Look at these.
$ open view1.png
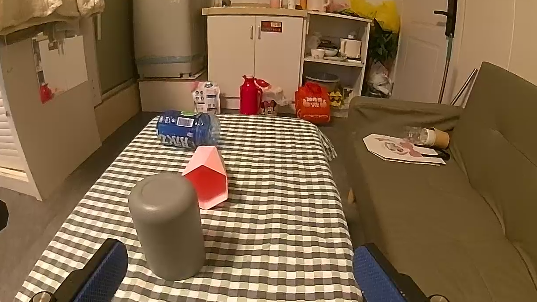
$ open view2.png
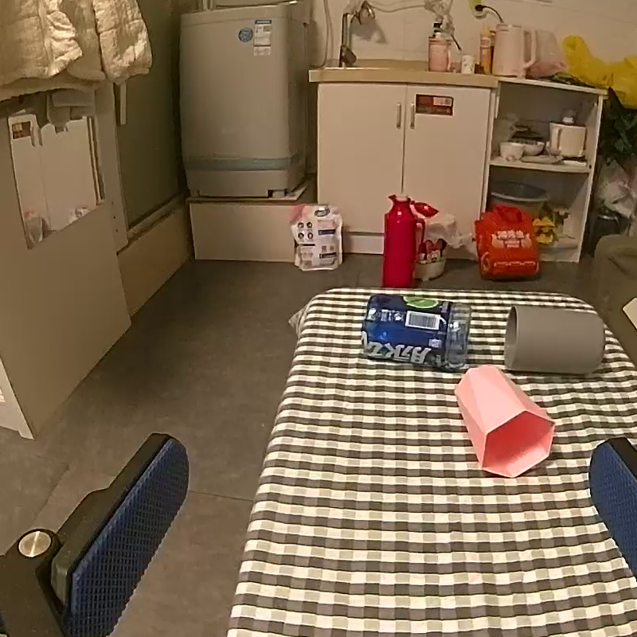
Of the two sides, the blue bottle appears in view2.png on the right.
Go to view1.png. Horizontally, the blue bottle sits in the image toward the left.
